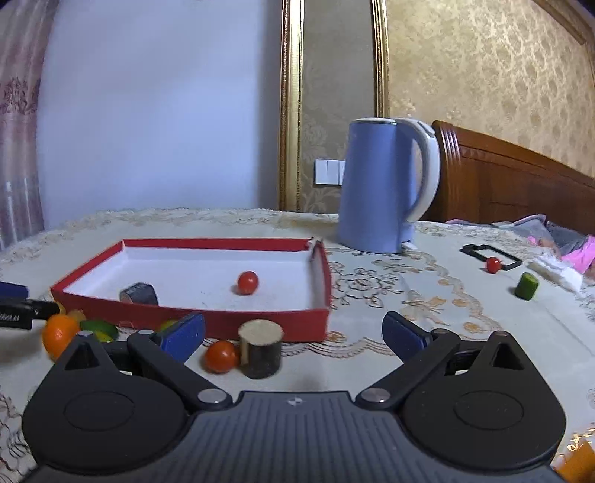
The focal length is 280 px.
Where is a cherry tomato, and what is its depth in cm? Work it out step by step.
Pixel: (248, 283)
Edge pixels: (248, 271), (248, 295)
Size in the image = 295 - 271 = 24 px
Actual size ≈ 2.8 cm
Depth = focal length · actual size / size in the image = 280 · 2.8 / 24 = 32.7 cm
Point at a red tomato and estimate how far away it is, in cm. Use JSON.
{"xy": [221, 355], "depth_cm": 19.5}
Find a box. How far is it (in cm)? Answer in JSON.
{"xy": [223, 320], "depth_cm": 22.7}
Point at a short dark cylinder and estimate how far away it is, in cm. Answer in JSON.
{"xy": [260, 349], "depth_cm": 19.0}
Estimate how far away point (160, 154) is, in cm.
99.5
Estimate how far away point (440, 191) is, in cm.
103.1
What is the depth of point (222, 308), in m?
0.292
